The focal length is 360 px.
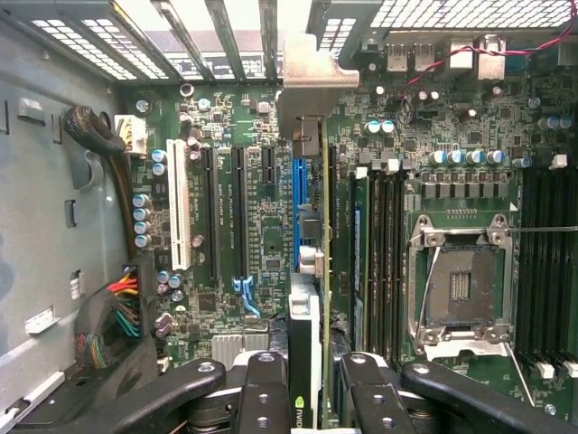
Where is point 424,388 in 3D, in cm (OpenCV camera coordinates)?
(3.6, 4.4, 9.3)

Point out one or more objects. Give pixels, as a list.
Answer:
- bracket (312, 89)

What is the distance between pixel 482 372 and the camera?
0.27 m

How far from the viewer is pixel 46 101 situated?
168 millimetres

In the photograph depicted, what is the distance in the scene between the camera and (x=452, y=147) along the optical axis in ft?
0.81

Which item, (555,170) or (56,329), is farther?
(555,170)

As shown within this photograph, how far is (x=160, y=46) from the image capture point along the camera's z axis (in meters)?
0.18

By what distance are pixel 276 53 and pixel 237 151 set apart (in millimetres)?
69

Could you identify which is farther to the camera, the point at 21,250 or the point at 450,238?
the point at 450,238

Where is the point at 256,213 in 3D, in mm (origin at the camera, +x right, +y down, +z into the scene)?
(-22, -5, 249)

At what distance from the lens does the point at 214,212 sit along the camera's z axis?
24.7 cm

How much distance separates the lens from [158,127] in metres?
0.24

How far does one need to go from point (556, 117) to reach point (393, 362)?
0.669 feet

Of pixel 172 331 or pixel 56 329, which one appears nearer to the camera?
pixel 56 329

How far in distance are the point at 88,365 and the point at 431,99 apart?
10.21 inches

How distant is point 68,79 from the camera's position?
7.28 inches

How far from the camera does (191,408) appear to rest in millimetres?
92

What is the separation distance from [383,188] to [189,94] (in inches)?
5.75
